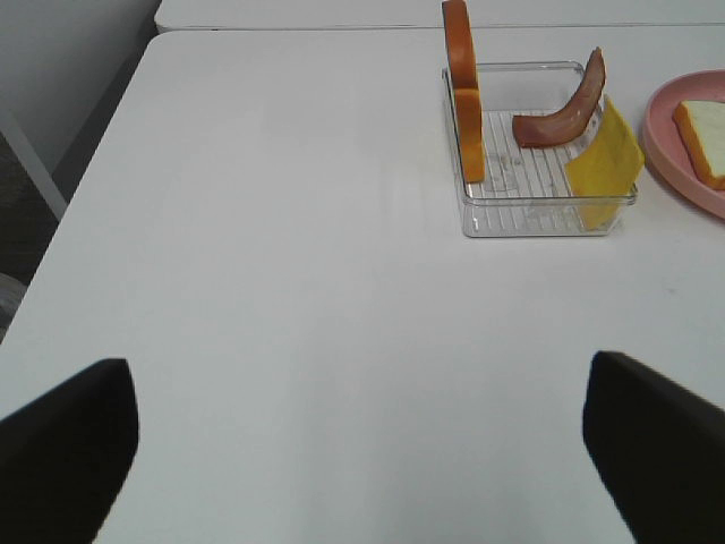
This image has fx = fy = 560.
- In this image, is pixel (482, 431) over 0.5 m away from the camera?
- no
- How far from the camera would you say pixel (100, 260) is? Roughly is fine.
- 0.46 m
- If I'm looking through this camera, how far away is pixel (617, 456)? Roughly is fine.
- 0.11 m
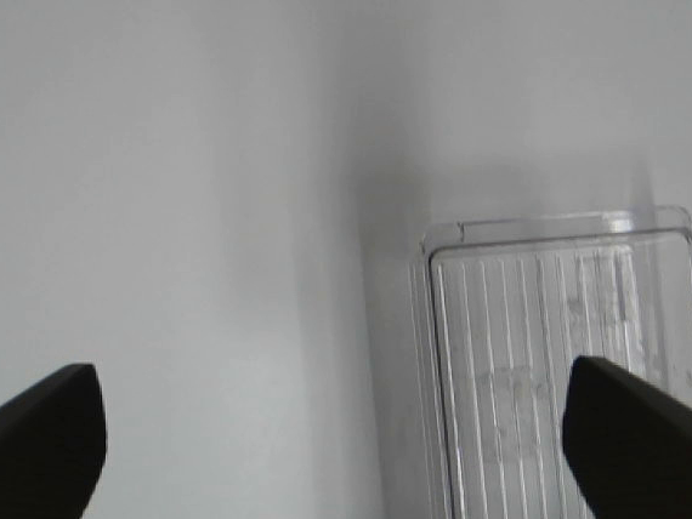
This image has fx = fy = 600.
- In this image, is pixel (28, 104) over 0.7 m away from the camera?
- no
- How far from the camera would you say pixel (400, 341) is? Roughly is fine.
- 0.34 m
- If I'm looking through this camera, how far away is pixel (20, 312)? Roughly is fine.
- 0.33 m
